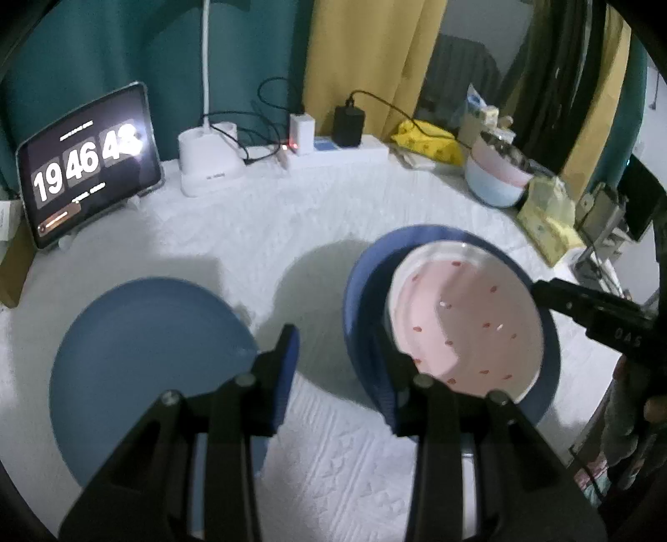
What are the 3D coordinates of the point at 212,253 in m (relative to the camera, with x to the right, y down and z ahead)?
(-0.125, -0.016, 0.248)

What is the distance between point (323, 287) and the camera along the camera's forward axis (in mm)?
240

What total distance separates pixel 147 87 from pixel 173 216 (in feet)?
0.75

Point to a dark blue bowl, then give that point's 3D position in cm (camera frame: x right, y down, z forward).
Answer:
(363, 292), at (1.8, 1.4, 14.8)

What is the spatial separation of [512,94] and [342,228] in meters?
1.26

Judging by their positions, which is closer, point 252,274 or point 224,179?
point 252,274

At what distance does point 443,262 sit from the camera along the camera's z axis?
174 millimetres

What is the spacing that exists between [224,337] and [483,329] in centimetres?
19.7

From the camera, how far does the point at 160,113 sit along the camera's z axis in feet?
0.91

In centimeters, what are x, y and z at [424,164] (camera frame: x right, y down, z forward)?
(16.6, -18.8, 41.2)

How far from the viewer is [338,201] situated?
0.33m

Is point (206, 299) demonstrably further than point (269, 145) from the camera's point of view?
No

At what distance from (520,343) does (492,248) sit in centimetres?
8.2

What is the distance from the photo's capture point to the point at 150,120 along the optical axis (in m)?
0.26

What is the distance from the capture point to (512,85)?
763mm

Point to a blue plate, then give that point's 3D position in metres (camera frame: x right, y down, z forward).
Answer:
(142,359), at (-0.154, 0.074, 0.157)

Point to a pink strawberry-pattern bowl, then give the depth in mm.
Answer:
(467, 321), 179 mm

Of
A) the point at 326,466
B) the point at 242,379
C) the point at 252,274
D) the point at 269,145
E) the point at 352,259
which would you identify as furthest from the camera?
the point at 269,145

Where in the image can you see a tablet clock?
(88, 167)

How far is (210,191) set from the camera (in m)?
0.32

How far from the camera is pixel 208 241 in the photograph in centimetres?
25.8
